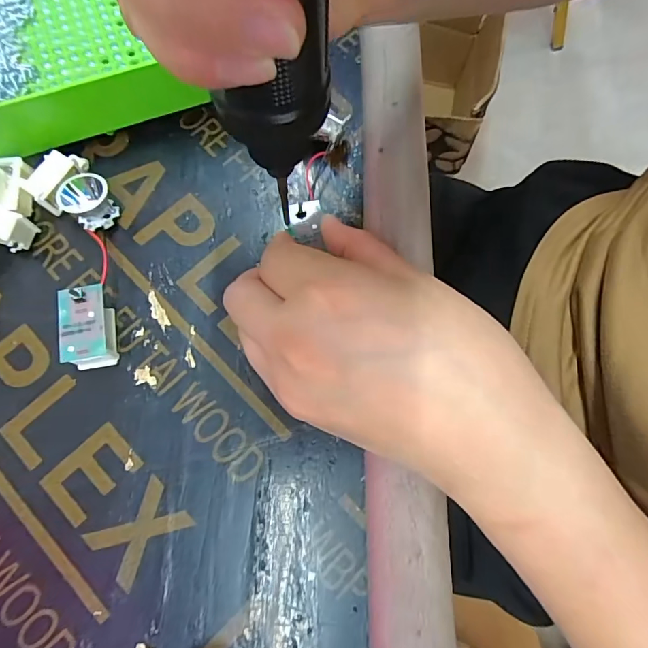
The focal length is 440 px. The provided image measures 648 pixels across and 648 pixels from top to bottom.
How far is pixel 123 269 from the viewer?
0.210 m

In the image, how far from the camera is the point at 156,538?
7.10 inches

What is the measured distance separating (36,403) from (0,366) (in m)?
0.025

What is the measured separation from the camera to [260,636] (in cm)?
17.2

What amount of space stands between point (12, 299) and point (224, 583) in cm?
16.1

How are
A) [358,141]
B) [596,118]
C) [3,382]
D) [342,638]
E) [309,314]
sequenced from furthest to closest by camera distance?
1. [596,118]
2. [358,141]
3. [3,382]
4. [342,638]
5. [309,314]

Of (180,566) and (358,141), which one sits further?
(358,141)

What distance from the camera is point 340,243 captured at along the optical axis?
0.610ft

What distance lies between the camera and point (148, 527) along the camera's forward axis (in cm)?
18.1

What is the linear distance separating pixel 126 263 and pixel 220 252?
0.045 metres

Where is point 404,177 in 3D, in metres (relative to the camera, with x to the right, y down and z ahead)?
(0.040, -0.072, 0.214)

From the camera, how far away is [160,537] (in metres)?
0.181

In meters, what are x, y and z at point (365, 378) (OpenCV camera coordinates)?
(0.013, 0.017, 0.137)

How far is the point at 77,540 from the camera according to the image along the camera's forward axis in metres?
0.179

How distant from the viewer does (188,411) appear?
0.635ft

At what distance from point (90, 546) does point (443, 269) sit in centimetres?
27.6

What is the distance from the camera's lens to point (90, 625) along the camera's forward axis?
17.1 cm

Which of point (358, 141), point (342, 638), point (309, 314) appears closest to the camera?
point (309, 314)

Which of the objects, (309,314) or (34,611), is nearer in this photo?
(309,314)

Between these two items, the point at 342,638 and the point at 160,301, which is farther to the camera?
the point at 160,301

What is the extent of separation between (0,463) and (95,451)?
0.040 metres

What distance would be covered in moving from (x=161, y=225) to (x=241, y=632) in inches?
7.20

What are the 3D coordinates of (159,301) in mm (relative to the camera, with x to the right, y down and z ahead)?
(-78, -11, 207)
